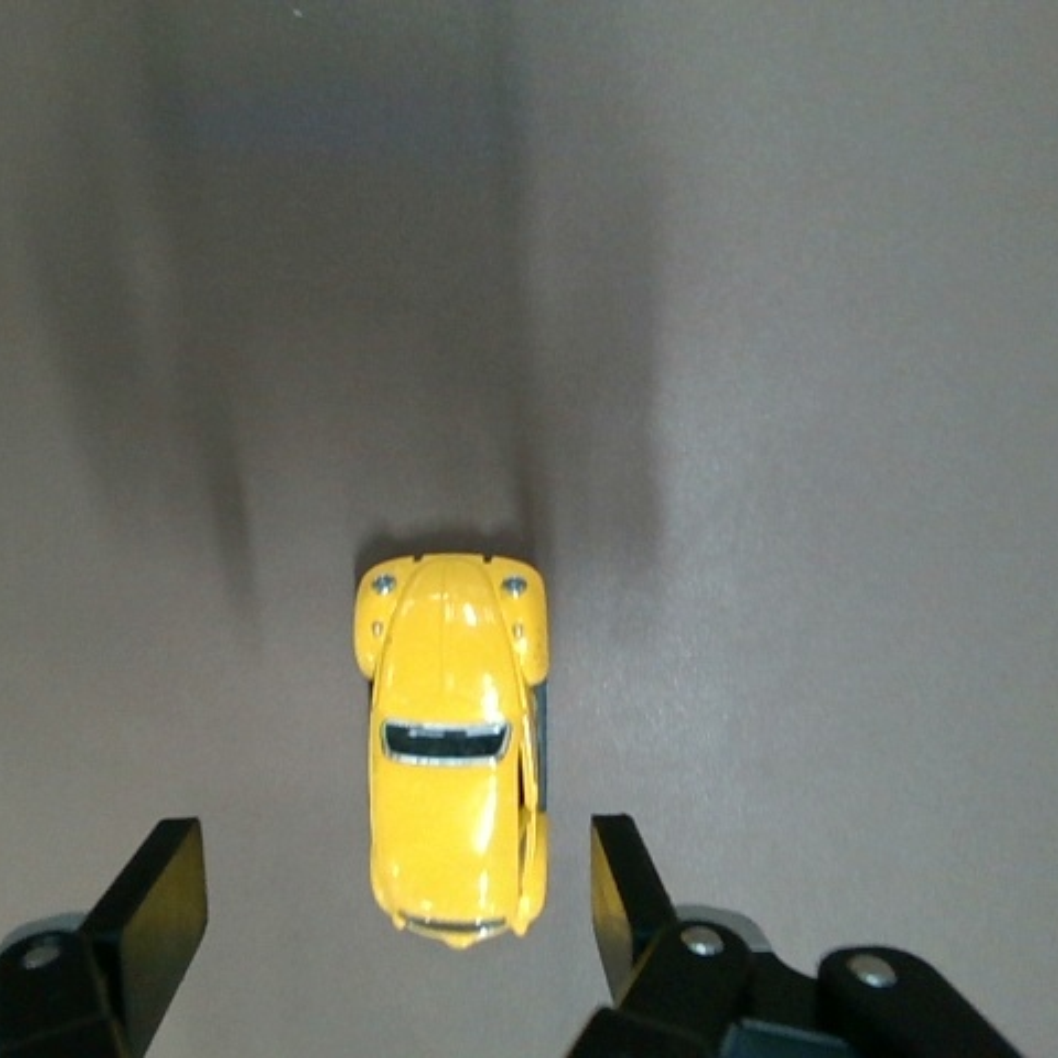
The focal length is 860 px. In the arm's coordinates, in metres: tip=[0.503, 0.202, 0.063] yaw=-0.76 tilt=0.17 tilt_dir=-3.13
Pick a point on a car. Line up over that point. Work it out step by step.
Car: at (455, 750)
Going straight down, the gripper lands at: (417, 783)
Gap right in the picture ≈ 0.009 m
Gap up in the picture ≈ 0.008 m
Picture right, in the arm's axes = (cos(yaw), sin(yaw)) = (cos(-0.76), sin(-0.76)) = (0.725, -0.689)
Picture up, in the arm's axes = (-sin(yaw), cos(yaw)) = (0.689, 0.725)
Move = gap right × picture right + gap up × picture up = 0.009 × (0.725, -0.689) + 0.008 × (0.689, 0.725) = (0.012, 0.000) m
Goal = tip + move = (0.503, 0.202) + (0.012, 0.000) = (0.515, 0.202) m
Length of the move = √(0.012² + 0.000²) = 0.012 m
Lined up already (within 0.02 m)? 0.012 < 0.02, so yes
